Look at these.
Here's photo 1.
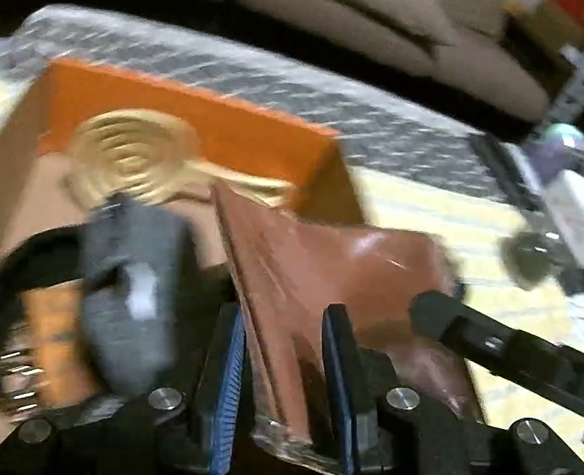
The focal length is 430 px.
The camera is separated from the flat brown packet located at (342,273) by 195 mm.
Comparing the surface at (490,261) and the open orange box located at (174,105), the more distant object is the surface at (490,261).
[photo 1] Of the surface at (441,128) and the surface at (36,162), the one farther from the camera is the surface at (441,128).
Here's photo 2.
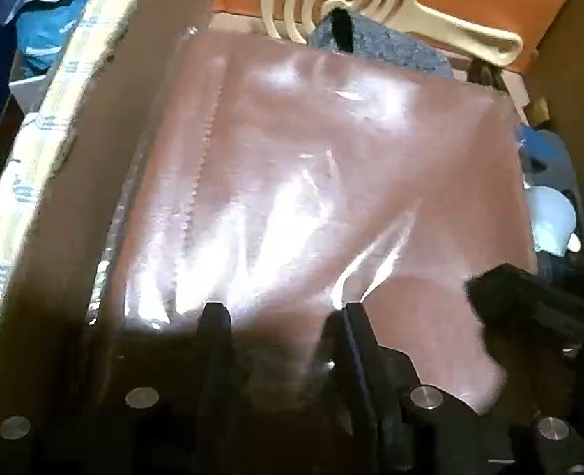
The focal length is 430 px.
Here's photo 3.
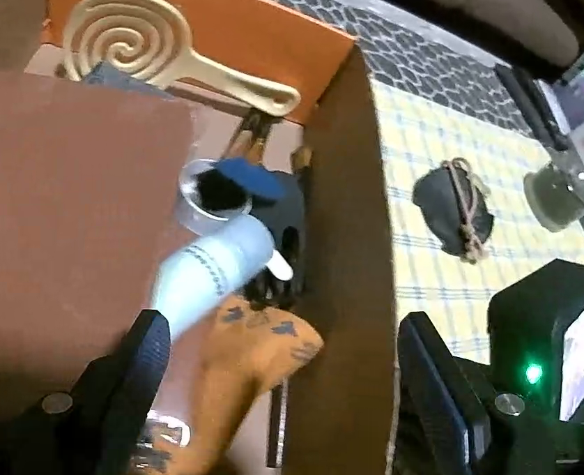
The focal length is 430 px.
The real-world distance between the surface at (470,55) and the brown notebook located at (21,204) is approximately 685 mm.
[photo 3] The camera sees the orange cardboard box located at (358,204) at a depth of 240 mm.
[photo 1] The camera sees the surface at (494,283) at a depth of 492 mm.
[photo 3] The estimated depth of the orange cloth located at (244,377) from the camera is 202 mm.
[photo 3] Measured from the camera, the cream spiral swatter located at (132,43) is 243 mm away.
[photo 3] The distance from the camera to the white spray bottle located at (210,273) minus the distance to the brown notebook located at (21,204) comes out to 41 mm.
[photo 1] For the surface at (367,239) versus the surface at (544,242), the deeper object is the surface at (544,242).
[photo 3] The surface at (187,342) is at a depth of 201 mm.
